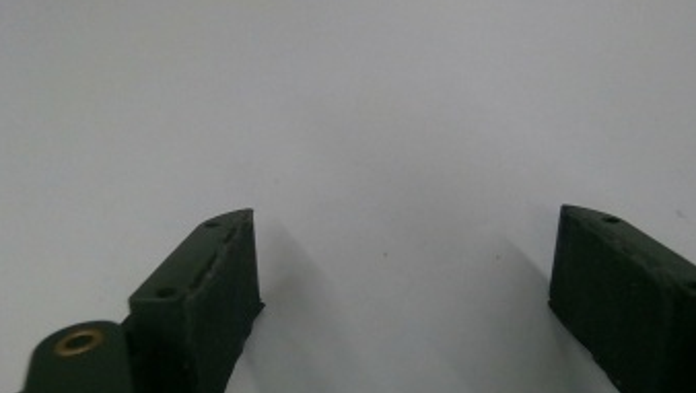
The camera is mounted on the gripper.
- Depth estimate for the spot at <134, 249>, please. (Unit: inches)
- about 5.4 inches
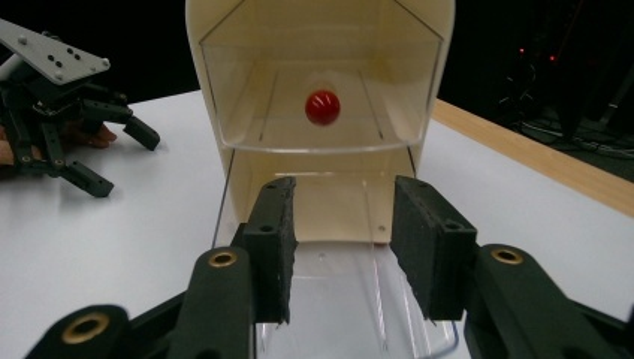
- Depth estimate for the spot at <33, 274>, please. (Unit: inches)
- about 9.7 inches
